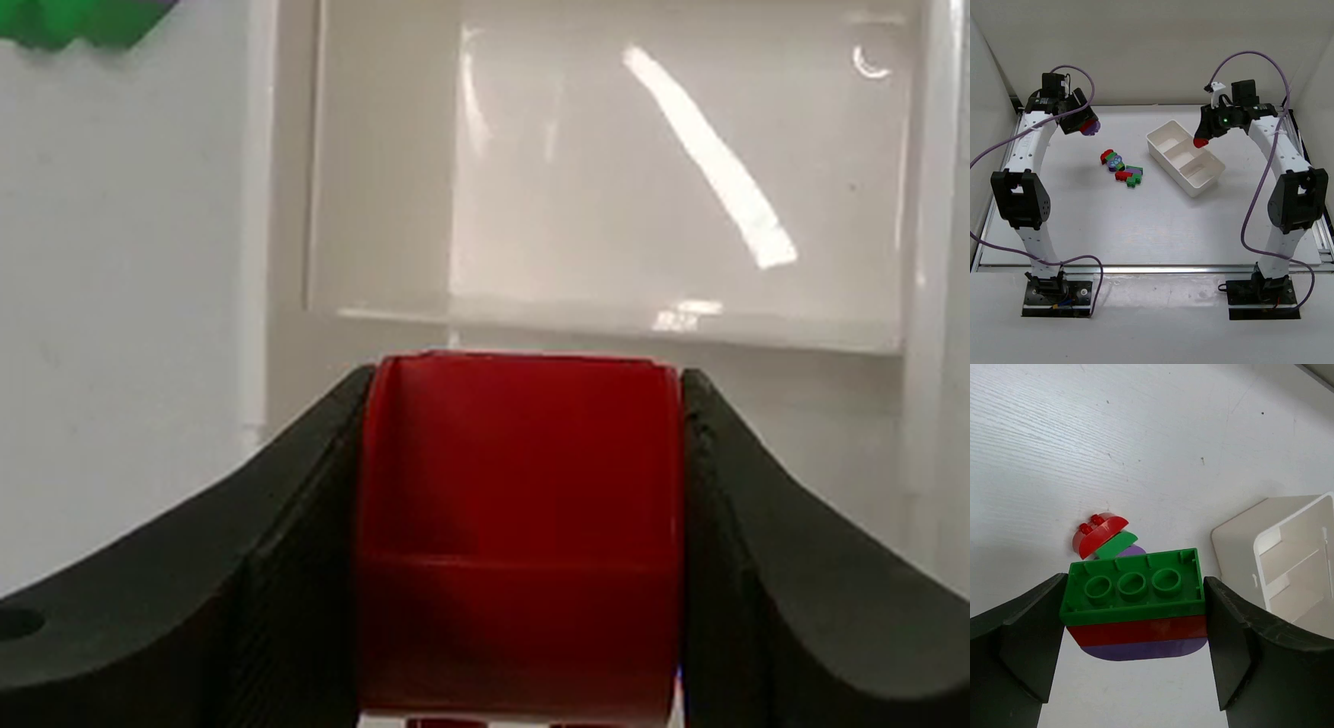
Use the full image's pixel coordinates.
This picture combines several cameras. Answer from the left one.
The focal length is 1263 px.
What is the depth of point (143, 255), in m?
0.382
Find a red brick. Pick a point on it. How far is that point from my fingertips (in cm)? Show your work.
Where the fingertips would meet: pixel (529, 399), depth: about 14.9 cm
Red brick: pixel (522, 533), depth: about 12.0 cm
Ahead = object depth - fingertip depth = 12.0 - 14.9 = -2.9 cm
Right of the fingertips: about 0.1 cm
Down from the fingertips: about 1.0 cm
Distance = sqrt(ahead^2 + right^2 + down^2) = sqrt((-2.9)^2 + 0.1^2 + 1.0^2) = 3.1 cm
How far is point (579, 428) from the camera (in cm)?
12.4
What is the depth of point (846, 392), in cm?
32.1
